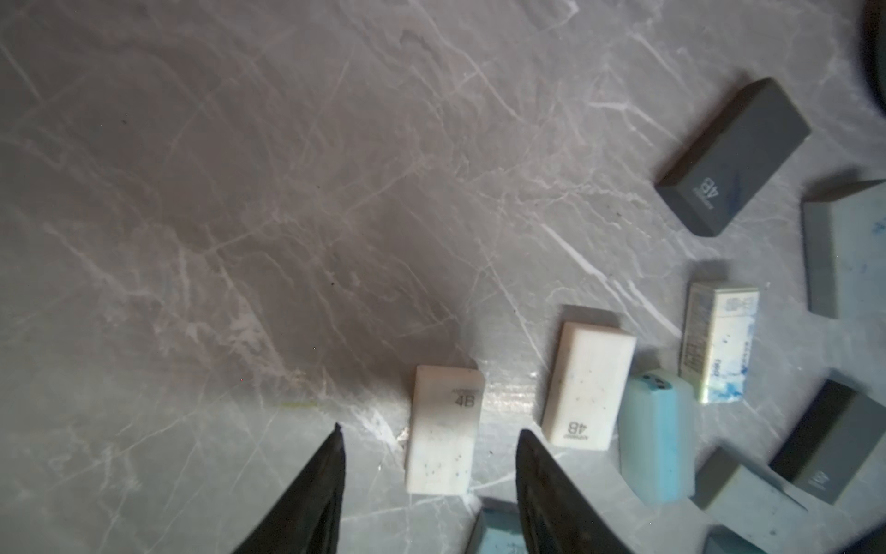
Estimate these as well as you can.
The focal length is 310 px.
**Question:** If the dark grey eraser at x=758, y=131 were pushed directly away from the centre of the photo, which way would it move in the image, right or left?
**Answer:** Right

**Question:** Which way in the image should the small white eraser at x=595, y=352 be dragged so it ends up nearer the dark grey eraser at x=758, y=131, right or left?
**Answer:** Right

